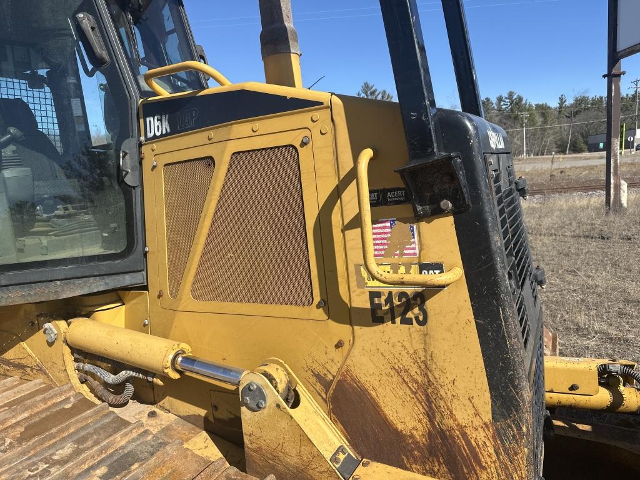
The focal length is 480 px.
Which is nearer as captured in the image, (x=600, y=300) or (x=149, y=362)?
(x=149, y=362)

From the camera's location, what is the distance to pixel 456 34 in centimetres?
249

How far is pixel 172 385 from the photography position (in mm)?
2289

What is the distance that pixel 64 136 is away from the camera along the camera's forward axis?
7.28 ft

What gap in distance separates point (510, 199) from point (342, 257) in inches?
34.6

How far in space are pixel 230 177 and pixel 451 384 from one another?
1182 mm

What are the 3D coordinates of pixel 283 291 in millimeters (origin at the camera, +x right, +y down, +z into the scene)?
(-148, 209, 1944)

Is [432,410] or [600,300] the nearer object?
[432,410]

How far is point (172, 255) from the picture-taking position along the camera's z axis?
7.34 ft

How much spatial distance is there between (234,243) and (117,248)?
0.64m

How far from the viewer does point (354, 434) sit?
1856mm

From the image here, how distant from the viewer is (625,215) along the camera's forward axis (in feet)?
33.4

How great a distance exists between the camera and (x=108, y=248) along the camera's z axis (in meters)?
2.25

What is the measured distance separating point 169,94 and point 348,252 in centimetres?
120

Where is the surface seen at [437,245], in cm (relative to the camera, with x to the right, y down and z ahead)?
(40, 2, 163)

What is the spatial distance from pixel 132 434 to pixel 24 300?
2.39ft

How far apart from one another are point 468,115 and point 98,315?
1953mm

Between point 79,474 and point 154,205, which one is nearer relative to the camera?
point 79,474

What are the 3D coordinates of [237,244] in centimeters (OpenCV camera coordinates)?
(-35, 2, 203)

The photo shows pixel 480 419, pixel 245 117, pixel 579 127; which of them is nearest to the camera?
pixel 480 419

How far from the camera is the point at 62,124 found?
2.22m

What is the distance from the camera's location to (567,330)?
4598 millimetres

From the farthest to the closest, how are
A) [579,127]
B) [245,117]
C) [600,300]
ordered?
[579,127], [600,300], [245,117]
